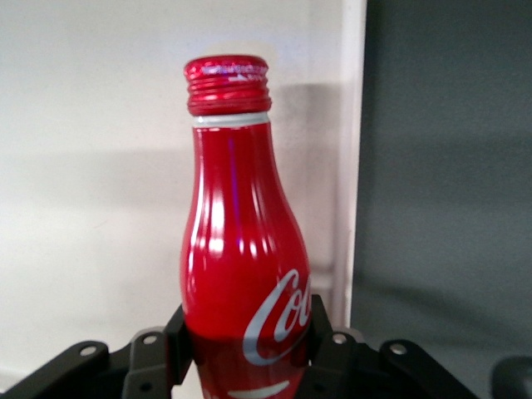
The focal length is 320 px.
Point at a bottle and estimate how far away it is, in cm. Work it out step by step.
Position in the image: (240, 250)
Edges: (186, 227), (298, 227)
Size in the image = 298 − 186 = 112 px
Actual size ≈ 3.9 cm
Depth = focal length × actual size / size in the image = 320 × 3.9 / 112 = 11.1 cm
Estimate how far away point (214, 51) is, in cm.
15.6
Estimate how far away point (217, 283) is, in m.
0.106
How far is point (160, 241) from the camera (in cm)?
18.5
